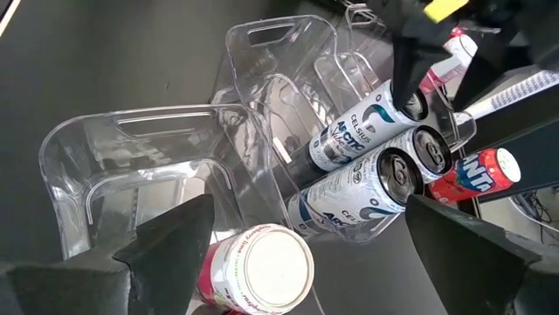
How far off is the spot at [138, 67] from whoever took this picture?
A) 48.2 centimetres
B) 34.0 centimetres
B)
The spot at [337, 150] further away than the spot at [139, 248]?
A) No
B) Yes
B)
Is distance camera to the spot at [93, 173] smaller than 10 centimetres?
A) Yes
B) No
B)
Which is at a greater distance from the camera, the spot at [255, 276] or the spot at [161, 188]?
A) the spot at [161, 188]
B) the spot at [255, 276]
A)
